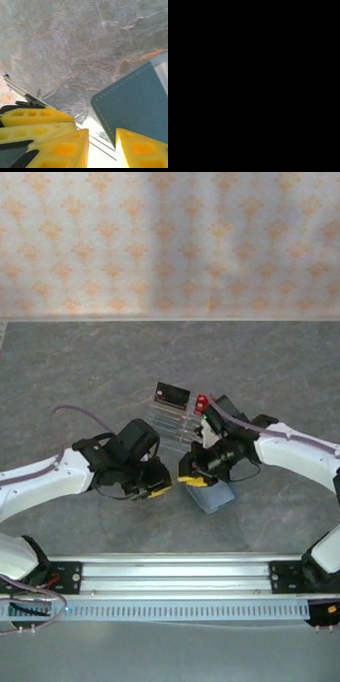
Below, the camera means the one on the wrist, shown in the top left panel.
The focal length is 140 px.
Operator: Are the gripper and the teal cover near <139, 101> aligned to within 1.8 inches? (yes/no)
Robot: yes
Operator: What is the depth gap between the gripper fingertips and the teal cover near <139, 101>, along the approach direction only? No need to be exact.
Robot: Something like 2 centimeters.
